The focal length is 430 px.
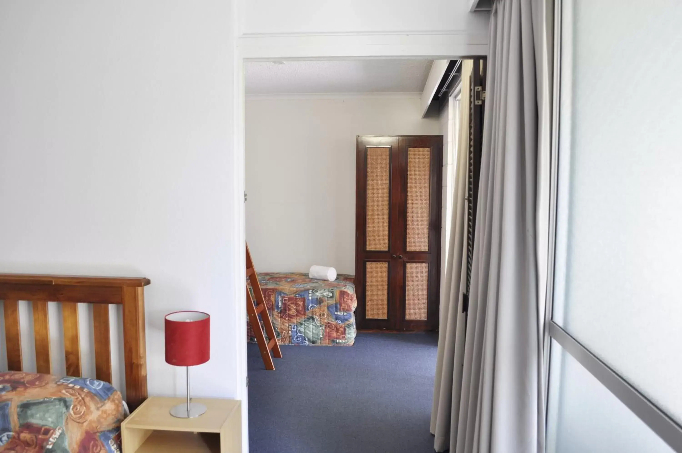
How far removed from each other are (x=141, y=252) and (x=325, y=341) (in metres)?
2.32

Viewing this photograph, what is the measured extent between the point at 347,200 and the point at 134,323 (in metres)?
3.06

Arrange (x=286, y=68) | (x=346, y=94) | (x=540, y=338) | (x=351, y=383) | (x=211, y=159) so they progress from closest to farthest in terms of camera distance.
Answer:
(x=540, y=338), (x=211, y=159), (x=351, y=383), (x=286, y=68), (x=346, y=94)

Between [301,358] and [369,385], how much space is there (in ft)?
2.50

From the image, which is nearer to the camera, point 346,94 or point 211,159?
point 211,159

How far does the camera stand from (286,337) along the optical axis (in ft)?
13.2

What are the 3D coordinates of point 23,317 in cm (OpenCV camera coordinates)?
(-152, 43, 208)

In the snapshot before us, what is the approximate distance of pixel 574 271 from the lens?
4.66 feet

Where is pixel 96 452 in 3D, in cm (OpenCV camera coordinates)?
(-95, 88, 169)

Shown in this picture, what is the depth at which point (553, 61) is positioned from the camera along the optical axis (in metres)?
1.47

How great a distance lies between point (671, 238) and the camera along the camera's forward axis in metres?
0.96

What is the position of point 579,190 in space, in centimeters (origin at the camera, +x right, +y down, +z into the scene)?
(77, -11, 139)

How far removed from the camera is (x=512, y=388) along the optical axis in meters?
1.50

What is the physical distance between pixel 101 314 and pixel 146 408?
0.46m

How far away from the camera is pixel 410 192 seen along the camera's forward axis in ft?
13.6

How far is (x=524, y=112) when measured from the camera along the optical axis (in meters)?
1.51

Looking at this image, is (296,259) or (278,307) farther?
(296,259)

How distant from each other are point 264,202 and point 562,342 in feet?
12.4

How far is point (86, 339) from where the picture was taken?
2.04 m

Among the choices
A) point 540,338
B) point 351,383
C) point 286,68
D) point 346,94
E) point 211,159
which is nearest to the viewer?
point 540,338

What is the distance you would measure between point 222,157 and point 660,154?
1.58 m

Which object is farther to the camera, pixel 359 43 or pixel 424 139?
pixel 424 139

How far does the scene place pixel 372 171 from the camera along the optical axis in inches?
164
